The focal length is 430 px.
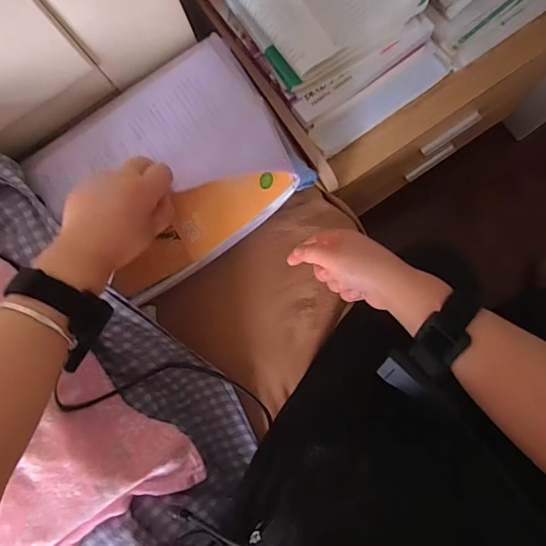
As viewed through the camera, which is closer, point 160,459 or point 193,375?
point 160,459

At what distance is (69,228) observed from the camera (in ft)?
1.214

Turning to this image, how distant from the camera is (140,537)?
1.515ft

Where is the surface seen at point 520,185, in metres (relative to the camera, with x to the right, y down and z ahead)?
(1.127, -0.398, 1.962)

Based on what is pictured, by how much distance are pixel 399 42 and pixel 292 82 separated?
0.529 feet

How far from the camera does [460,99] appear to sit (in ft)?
2.098

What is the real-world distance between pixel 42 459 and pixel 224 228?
0.307 metres

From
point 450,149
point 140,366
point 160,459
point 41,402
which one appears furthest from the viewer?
point 450,149

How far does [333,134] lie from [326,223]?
128mm

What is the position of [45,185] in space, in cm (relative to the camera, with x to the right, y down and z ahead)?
(-27.5, -10.6, 52.1)

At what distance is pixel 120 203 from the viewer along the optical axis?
0.373 m

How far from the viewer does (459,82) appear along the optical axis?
63.0 centimetres

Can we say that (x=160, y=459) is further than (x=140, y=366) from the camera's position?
No

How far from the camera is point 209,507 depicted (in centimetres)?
51.1

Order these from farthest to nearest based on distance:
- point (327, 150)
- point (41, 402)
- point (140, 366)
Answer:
point (327, 150), point (140, 366), point (41, 402)

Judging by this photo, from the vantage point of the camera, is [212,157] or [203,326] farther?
[203,326]

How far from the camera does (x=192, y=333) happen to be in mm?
577

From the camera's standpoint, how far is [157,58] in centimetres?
54.2

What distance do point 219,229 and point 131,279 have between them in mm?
124

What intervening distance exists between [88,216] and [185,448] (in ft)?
0.935

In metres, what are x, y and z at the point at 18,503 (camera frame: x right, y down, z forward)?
(-0.234, 0.212, 0.397)

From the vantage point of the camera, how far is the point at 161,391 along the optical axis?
0.554 metres

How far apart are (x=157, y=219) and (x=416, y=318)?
0.253 metres
